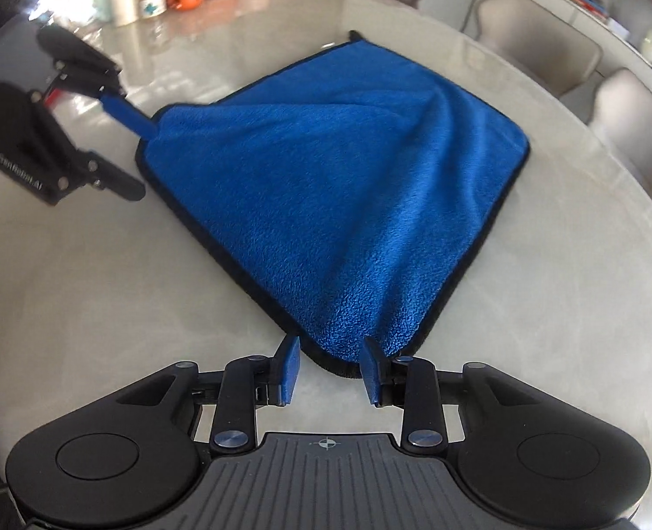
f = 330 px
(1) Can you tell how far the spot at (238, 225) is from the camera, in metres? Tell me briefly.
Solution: Along the camera's viewing axis, the spot at (238, 225) is 0.216 m out.
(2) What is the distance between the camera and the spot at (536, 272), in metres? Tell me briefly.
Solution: The spot at (536, 272) lies at roughly 0.241 m from the camera.
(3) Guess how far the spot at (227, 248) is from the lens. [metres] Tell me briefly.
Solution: The camera sees the spot at (227, 248) at a depth of 0.208 m.
